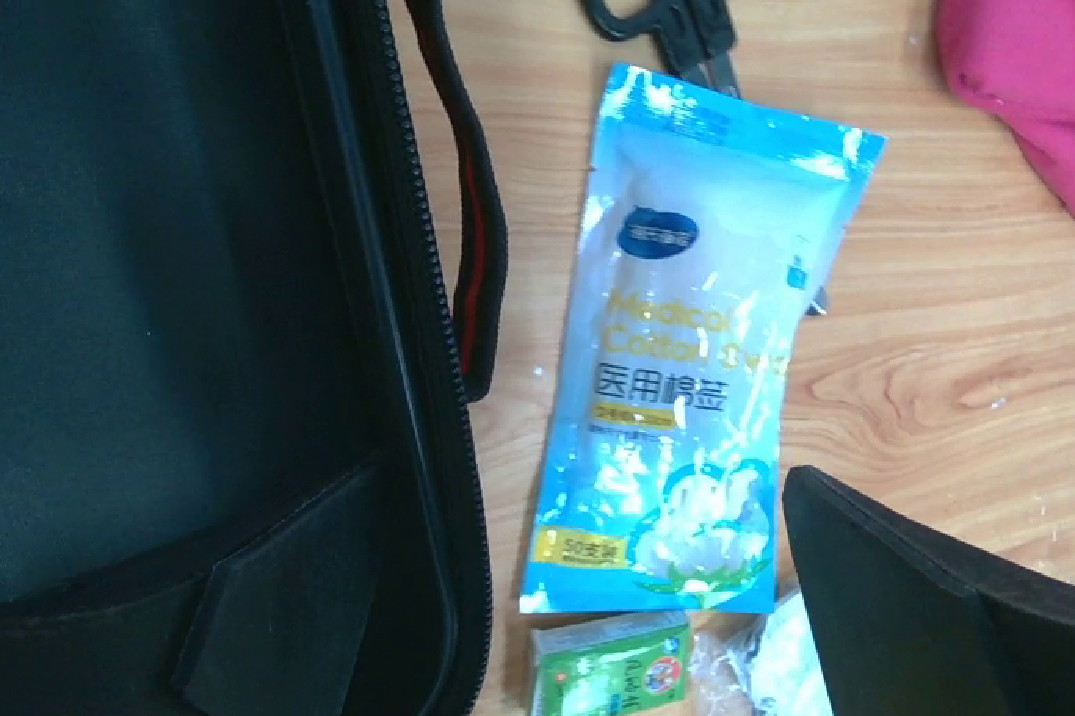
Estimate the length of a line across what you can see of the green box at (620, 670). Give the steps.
Real size ≈ 5.7 cm
Endpoints: (530, 686), (686, 659)
Apparent size = √((686 - 530)² + (686 - 659)²) = 158 px
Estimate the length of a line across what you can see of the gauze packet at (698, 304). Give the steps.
Real size ≈ 17.3 cm
Endpoints: (626, 610), (746, 104)
Apparent size = √((746 - 626)² + (610 - 104)²) = 520 px
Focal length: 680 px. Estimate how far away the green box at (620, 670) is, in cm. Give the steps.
Depth = focal length × real size / apparent size = 680 × 5.7 / 158 = 24.5 cm
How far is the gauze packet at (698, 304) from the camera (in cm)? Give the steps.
Depth = focal length × real size / apparent size = 680 × 17.3 / 520 = 22.6 cm
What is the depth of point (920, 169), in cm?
25.7
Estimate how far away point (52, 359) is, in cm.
15.9
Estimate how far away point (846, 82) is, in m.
0.235
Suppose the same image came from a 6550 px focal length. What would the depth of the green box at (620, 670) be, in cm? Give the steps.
Depth = focal length × real size / apparent size = 6550 × 5.7 / 158 = 236.3 cm
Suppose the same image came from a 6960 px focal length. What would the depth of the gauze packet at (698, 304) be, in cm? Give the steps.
Depth = focal length × real size / apparent size = 6960 × 17.3 / 520 = 231.6 cm
